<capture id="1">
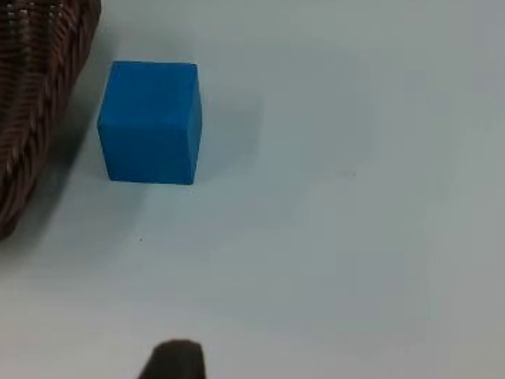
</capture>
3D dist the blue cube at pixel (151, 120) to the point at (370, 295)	5.8 inches
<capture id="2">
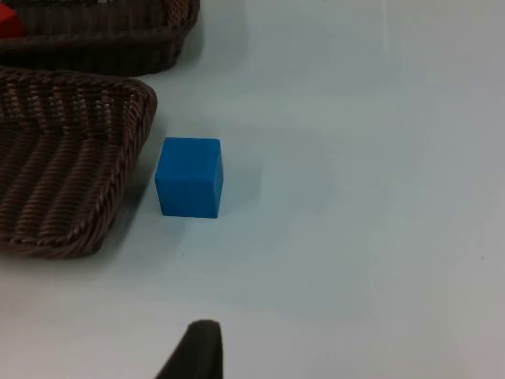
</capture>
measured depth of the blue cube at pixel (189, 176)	18.2 inches
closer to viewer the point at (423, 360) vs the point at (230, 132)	the point at (423, 360)
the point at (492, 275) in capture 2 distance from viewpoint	17.6 inches
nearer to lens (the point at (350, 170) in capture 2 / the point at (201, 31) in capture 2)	the point at (350, 170) in capture 2
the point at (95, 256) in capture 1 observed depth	18.4 inches
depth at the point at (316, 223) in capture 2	19.1 inches
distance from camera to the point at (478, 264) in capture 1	17.9 inches
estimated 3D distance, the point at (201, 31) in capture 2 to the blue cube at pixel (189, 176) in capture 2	11.1 inches
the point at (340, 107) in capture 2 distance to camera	22.9 inches
